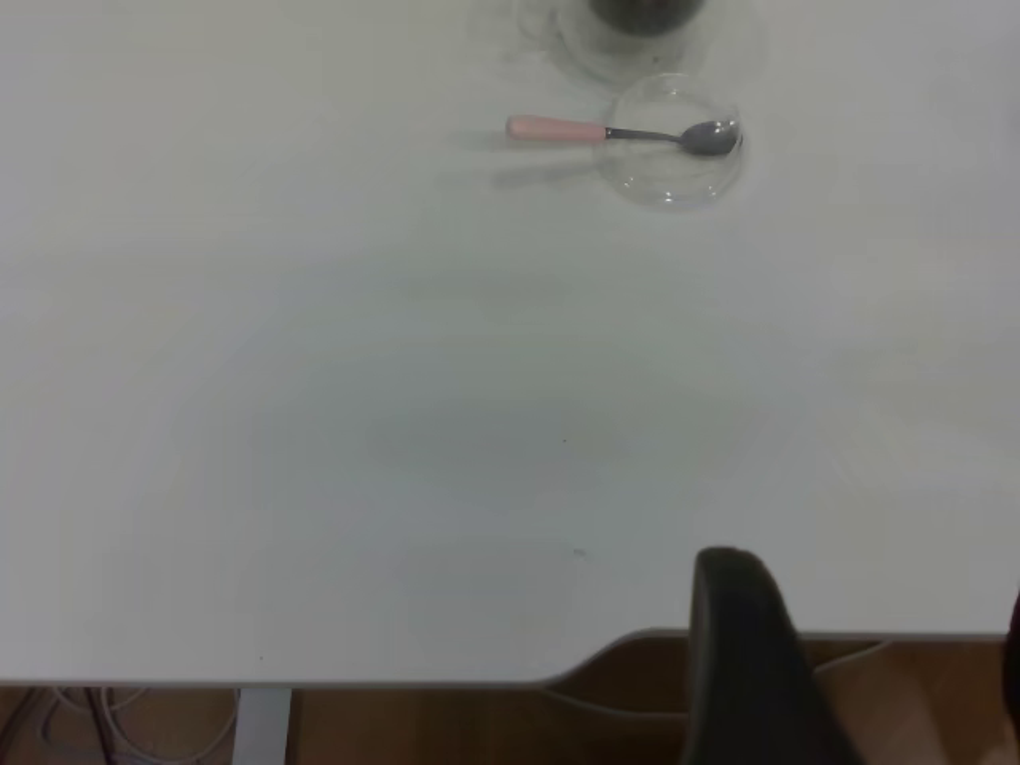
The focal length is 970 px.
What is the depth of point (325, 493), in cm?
48.3
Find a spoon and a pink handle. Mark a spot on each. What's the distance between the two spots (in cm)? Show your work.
Spoon: at (706, 139), depth ≈ 57.8 cm
Pink handle: at (526, 128), depth ≈ 57.5 cm
Difference in the image plane ≈ 10.6 cm
Depth difference = 57.8 − 57.5 = 0.3 cm
Total distance = √(difference in the image plane² + depth difference²) = √(10.6² + 0.3²) = 10.6 cm
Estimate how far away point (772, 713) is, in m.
0.089
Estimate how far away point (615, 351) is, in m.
0.522
